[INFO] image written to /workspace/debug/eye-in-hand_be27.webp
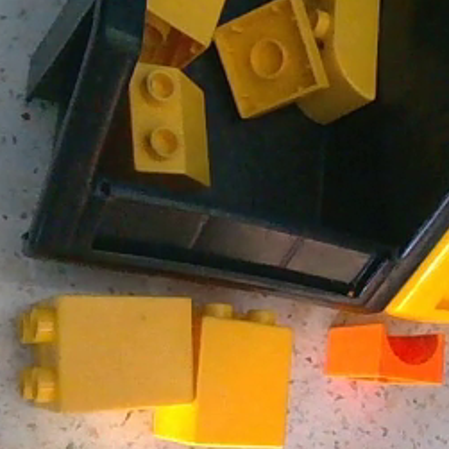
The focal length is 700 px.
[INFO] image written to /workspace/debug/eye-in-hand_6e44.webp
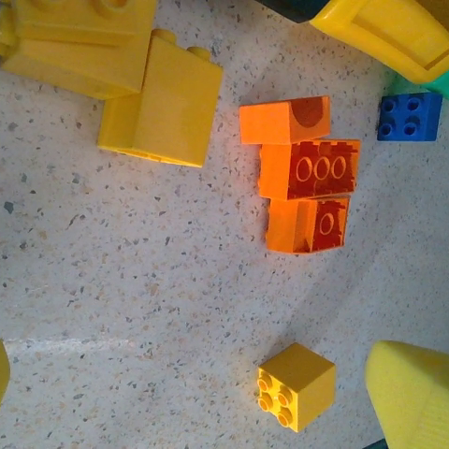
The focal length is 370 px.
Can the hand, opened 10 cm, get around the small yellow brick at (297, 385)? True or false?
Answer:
true
